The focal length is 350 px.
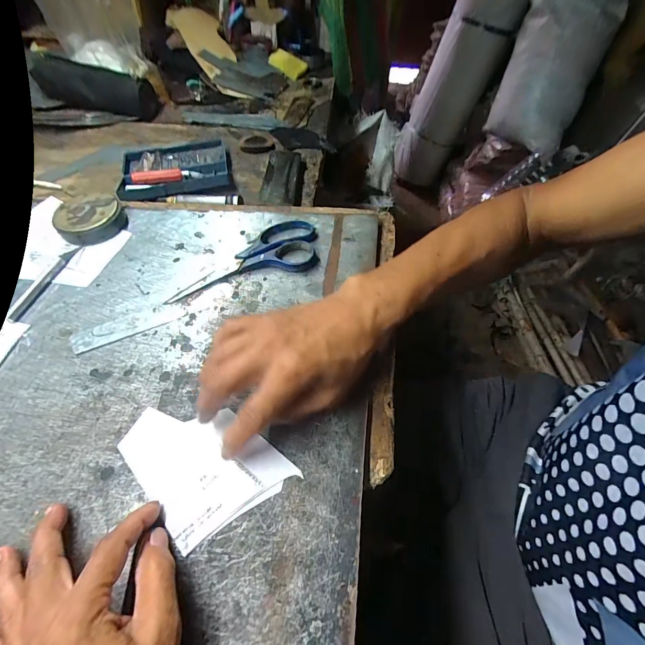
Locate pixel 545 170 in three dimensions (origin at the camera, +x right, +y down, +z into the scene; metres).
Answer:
(0.886, -0.601, 1.384)

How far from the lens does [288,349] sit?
0.238 metres

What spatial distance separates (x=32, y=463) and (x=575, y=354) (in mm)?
1547

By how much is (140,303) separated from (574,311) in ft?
5.046

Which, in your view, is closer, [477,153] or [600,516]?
[600,516]

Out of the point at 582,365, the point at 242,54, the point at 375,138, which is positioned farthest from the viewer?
the point at 582,365

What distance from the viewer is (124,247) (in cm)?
41.9

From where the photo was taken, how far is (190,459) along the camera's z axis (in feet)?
0.902

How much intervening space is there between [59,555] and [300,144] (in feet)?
1.987

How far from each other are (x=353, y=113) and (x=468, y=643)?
1.033m

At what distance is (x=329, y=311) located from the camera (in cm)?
26.5

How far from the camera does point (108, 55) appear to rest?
0.649m

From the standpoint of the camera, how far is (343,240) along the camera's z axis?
0.404 meters

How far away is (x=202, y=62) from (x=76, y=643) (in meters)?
0.937

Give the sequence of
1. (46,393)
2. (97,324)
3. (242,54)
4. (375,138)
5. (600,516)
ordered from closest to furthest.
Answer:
(600,516)
(46,393)
(97,324)
(242,54)
(375,138)

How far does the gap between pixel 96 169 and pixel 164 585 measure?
599 millimetres

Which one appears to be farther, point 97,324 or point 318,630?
point 97,324

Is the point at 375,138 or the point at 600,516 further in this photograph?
the point at 375,138

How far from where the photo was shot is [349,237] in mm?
407

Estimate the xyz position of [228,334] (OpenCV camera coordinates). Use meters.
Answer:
(-0.072, 0.009, 0.269)

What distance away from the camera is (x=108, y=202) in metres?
0.431

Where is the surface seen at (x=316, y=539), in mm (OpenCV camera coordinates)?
(-4, 151, 244)

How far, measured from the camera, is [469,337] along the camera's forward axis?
145.6 centimetres
